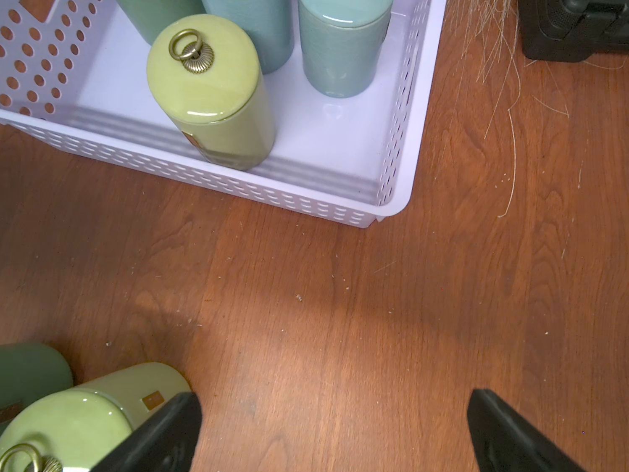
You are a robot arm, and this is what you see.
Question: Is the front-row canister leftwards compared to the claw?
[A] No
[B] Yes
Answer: B

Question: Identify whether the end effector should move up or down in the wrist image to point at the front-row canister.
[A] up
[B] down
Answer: A

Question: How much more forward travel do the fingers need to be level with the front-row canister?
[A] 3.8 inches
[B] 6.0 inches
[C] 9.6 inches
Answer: B

